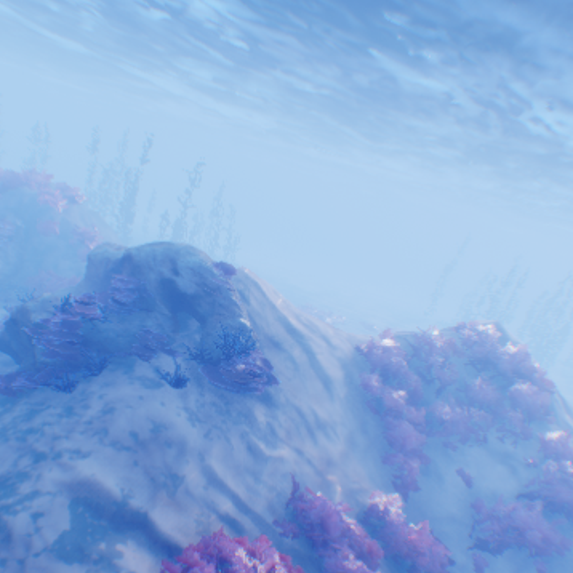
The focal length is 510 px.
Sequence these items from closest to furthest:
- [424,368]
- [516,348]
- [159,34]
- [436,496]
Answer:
[436,496] → [424,368] → [516,348] → [159,34]

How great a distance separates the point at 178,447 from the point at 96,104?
262ft

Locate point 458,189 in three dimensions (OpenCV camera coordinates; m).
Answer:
(16.51, -9.13, 53.23)

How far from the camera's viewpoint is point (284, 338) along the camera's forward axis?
1317cm

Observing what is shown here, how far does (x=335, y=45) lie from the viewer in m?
21.2

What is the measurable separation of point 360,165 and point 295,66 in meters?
32.2

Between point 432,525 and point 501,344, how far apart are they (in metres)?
7.28

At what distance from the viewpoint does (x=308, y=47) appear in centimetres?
2229

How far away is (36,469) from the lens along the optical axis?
816cm

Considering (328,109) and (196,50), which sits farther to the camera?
(328,109)

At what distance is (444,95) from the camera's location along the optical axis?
23.6m

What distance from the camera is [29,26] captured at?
112 ft

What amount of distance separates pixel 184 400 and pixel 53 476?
115 inches

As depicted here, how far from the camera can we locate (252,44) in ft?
79.0

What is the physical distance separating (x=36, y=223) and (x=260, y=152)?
58770mm

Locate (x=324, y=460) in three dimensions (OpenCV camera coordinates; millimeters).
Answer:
(795, 3892, 11164)

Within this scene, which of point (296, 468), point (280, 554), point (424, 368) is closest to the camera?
point (280, 554)

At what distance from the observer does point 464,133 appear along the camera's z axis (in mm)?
29443

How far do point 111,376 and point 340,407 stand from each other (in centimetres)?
564

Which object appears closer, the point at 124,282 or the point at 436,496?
the point at 124,282

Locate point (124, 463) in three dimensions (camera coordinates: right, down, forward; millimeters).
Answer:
(-2884, 3139, 8541)

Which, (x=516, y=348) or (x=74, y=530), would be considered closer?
(x=74, y=530)

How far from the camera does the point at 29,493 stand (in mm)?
7758
